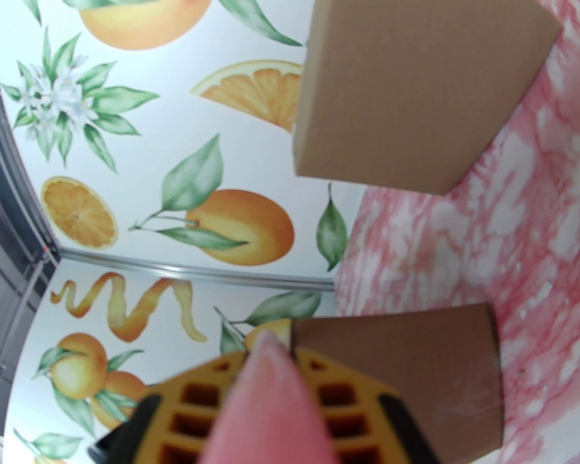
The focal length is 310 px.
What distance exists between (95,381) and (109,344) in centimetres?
12.6

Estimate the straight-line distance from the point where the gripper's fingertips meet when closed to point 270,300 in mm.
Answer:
793

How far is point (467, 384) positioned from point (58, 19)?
31.83 inches

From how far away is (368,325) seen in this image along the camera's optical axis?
0.184m

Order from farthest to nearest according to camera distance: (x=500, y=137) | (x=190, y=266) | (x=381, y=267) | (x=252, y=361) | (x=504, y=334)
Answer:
(x=190, y=266)
(x=381, y=267)
(x=500, y=137)
(x=504, y=334)
(x=252, y=361)

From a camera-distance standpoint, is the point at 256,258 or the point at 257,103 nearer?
the point at 257,103

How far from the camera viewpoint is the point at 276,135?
0.571 meters

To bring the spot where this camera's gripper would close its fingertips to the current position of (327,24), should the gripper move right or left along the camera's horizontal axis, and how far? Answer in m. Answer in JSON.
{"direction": "right", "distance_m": 0.029}

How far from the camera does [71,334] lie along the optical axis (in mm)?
693

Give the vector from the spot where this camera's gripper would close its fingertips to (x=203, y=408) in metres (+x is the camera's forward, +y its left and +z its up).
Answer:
(-0.034, 0.017, 0.007)

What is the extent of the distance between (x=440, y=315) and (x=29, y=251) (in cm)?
358.3

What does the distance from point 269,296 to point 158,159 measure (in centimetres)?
49.9

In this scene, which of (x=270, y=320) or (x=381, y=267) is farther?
(x=270, y=320)

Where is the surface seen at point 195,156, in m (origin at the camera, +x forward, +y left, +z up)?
(0.614, 0.160, 0.131)

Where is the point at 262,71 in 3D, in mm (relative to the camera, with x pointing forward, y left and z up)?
(481, 17, 254)

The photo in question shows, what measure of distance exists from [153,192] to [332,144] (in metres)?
0.570

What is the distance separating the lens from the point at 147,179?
0.664 meters

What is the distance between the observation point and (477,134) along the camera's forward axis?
19.4cm

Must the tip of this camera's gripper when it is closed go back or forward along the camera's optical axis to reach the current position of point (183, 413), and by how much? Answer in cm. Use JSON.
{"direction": "back", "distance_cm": 3.7}

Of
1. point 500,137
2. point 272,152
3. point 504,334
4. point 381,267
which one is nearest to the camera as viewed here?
point 504,334

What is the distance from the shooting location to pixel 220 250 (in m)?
0.825

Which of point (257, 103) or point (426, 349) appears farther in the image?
point (257, 103)

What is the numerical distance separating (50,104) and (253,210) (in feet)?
1.890

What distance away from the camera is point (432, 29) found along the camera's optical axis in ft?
0.420

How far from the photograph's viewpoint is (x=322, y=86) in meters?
0.183

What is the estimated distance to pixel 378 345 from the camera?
0.174 metres

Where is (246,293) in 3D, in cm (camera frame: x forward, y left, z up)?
(87.2, 7.4, -22.3)
